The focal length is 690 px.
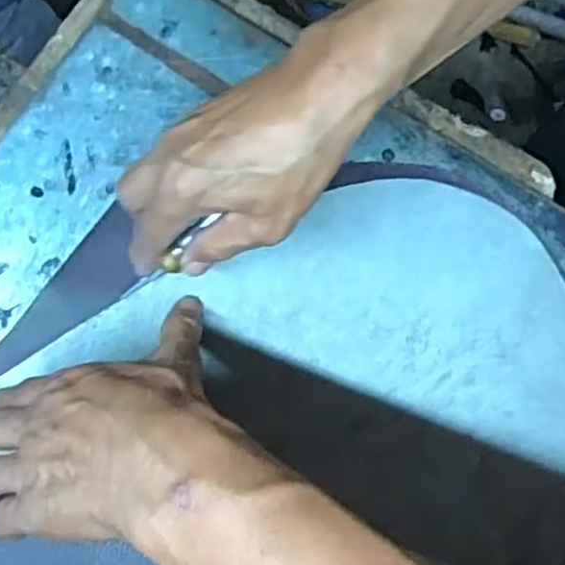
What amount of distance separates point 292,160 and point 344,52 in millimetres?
52

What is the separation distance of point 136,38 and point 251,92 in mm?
147

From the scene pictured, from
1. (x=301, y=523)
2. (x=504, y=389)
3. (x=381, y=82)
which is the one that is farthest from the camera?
(x=504, y=389)

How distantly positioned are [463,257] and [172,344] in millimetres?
177

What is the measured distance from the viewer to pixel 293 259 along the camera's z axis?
0.40 metres

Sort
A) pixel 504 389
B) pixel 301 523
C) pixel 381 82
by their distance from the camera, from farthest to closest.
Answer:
1. pixel 504 389
2. pixel 381 82
3. pixel 301 523

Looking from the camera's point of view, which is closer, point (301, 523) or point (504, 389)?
point (301, 523)

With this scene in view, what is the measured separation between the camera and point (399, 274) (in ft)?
1.32

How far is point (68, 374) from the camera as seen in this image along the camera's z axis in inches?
12.87

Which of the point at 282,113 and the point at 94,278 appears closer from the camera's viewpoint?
the point at 282,113

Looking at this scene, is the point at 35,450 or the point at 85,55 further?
the point at 85,55

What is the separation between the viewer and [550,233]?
0.41 metres

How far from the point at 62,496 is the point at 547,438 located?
0.25 meters

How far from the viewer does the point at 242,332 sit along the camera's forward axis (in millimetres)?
395

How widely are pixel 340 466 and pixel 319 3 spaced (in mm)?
1298

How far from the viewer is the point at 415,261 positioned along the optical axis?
405 mm

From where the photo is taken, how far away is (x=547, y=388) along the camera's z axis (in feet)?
1.27

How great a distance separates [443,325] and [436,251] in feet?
0.14

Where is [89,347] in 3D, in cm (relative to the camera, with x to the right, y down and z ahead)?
(-11.0, 3.6, 39.2)

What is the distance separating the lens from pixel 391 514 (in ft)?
1.24

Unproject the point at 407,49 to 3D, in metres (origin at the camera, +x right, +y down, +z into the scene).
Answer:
(0.053, -0.100, 0.288)

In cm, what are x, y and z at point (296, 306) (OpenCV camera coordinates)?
(0.8, 1.3, 39.8)

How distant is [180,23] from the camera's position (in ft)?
1.38
